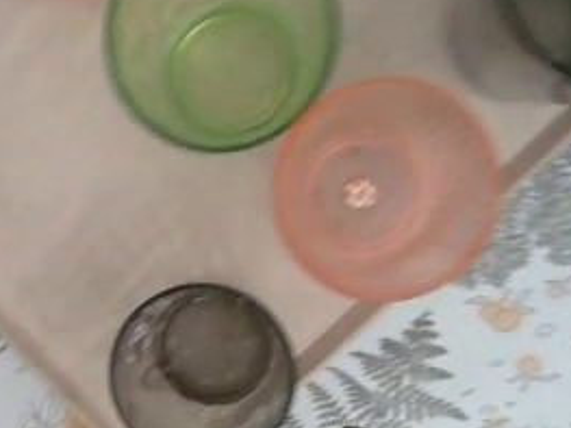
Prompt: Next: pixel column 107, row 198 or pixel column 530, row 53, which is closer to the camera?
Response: pixel column 530, row 53

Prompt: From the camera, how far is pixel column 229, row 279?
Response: 40.6 cm

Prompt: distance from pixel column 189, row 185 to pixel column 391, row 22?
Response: 11.4 cm

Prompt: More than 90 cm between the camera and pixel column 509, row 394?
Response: no

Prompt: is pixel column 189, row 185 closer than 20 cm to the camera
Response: no

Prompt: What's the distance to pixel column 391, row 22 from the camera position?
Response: 40.6 cm

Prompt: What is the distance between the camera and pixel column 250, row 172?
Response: 40.5 cm

